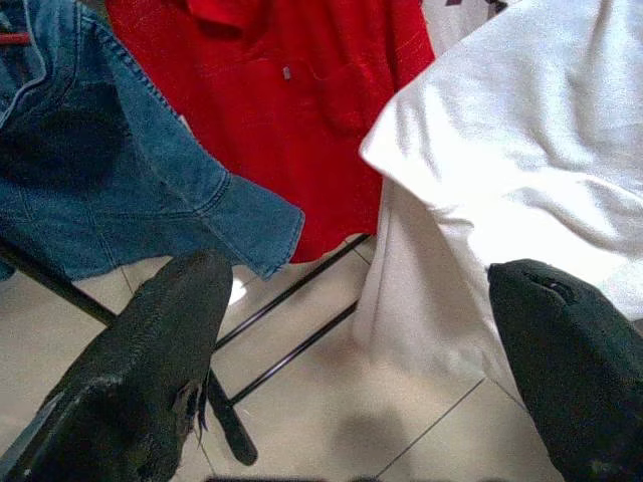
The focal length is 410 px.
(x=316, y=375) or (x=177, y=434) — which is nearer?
(x=177, y=434)

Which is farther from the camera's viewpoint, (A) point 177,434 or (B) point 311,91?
(B) point 311,91

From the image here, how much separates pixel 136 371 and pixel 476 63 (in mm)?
278

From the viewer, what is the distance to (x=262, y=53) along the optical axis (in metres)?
0.493

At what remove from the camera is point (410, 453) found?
28.41 inches

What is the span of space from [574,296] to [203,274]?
0.237 feet

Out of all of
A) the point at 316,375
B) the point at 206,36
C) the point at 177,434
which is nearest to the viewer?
the point at 177,434

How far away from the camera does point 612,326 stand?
67 millimetres

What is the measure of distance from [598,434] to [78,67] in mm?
369

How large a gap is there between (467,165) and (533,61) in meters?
0.074

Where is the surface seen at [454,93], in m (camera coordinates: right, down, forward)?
(0.088, -0.099, 0.274)

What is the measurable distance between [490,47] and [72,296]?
1.776ft

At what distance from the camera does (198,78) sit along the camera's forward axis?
1.703 ft

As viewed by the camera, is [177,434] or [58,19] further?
[58,19]

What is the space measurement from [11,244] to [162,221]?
163mm

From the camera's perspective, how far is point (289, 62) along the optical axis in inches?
19.69

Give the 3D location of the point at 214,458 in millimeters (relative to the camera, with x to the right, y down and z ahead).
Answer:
(-207, 411, 768)

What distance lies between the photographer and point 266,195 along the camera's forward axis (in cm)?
46.4

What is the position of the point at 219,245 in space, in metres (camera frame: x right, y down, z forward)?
(-0.123, 0.005, 0.481)

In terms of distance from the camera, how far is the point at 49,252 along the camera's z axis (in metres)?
0.526

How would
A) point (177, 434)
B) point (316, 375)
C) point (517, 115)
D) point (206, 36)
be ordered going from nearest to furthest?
point (177, 434) → point (517, 115) → point (206, 36) → point (316, 375)

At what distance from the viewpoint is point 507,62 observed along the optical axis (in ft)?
0.856

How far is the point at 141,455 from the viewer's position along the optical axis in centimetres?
6.4
